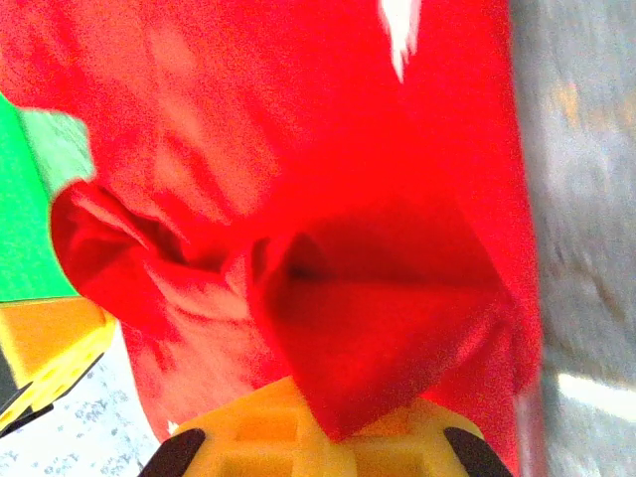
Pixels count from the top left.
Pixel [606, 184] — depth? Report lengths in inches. Roughly 2.5 in from the viewpoint.
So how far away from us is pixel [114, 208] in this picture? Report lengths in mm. I'd estimate 180 mm.
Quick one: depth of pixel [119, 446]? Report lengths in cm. Close to 68.6 cm.
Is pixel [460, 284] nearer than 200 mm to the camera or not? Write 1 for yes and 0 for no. 1
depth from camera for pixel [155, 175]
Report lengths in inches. The depth is 6.4 in.
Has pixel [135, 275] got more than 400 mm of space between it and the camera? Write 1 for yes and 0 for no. 0
